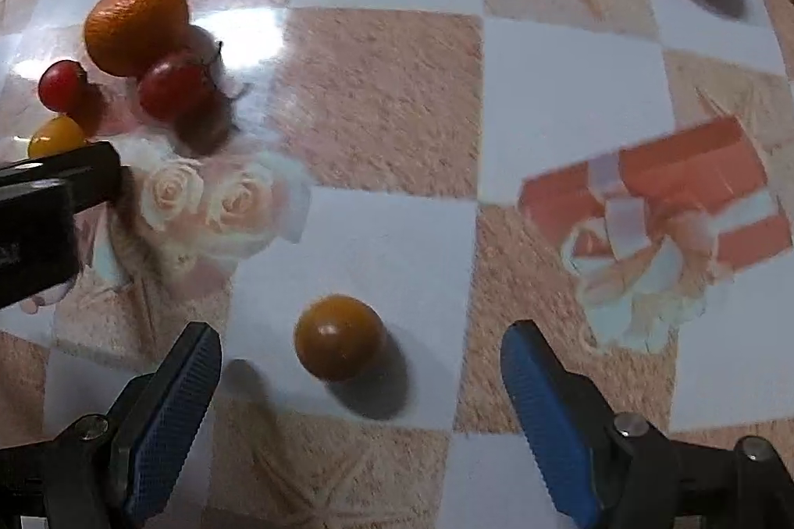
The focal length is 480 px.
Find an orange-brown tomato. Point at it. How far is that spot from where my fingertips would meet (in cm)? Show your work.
Where the fingertips would meet: at (363, 338), depth ≈ 12.9 cm
Orange-brown tomato: at (338, 335), depth ≈ 10.9 cm
Ahead = object depth − fingertip depth = 10.9 − 12.9 = -2.0 cm
Right of the fingertips ≈ -0.6 cm
Down from the fingertips ≈ -0.6 cm
Distance = √(ahead² + right² + down²) = √((-2.0)² + (-0.6)² + (-0.6)²) = 2.2 cm
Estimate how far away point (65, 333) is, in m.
0.135
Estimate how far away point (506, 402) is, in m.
0.117
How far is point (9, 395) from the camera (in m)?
0.131
